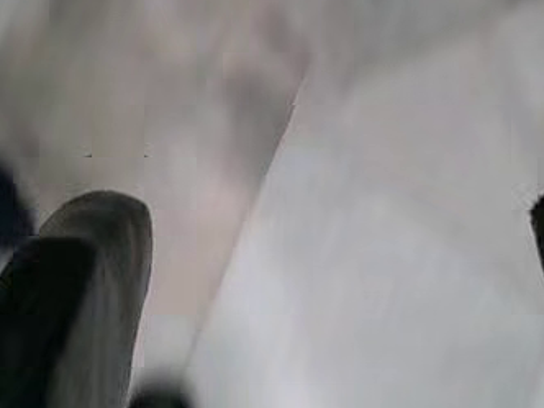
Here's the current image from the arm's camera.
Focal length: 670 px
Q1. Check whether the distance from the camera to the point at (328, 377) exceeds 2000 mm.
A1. no

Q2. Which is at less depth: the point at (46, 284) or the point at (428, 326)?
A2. the point at (46, 284)

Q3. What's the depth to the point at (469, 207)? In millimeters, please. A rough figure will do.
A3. 700 mm

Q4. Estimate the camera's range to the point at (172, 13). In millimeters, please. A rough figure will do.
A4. 706 mm

